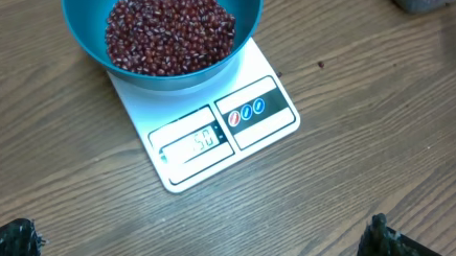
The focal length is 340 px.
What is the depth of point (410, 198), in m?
0.340
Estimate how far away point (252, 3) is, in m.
0.301
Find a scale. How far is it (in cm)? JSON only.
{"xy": [206, 123], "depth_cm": 33.2}
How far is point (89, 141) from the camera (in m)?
0.340
